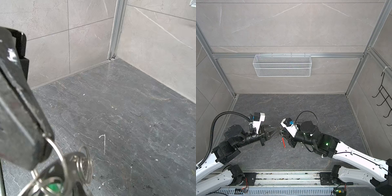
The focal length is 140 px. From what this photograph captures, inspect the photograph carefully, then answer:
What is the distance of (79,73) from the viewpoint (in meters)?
0.728

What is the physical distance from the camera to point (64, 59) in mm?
733

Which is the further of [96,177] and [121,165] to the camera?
[121,165]

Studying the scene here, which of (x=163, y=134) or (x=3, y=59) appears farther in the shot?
(x=163, y=134)

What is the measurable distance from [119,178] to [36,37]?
58.8 centimetres

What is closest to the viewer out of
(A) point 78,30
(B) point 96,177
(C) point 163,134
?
(B) point 96,177

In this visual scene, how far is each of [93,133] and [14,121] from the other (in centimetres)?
44.4

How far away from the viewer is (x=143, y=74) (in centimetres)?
75.5

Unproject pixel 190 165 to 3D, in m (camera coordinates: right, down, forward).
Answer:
(0.242, 0.174, 0.447)

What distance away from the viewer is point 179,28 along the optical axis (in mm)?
630

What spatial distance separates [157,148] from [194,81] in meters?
0.317

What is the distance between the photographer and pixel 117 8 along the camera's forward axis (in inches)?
30.30

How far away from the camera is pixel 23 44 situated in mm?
117

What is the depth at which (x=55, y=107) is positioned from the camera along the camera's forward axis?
1.780ft

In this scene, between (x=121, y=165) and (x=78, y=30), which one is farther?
(x=78, y=30)

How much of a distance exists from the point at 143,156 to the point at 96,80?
37.3cm

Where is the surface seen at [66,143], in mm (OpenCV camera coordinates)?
(-104, 139, 435)

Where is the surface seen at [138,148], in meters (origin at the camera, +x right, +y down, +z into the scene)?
(0.117, 0.145, 0.461)

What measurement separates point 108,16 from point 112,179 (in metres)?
0.709

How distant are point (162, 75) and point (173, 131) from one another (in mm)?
283

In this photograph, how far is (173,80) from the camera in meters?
0.697

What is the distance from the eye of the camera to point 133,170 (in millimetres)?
410

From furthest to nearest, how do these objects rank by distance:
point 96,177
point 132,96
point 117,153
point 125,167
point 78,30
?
point 78,30, point 132,96, point 117,153, point 125,167, point 96,177
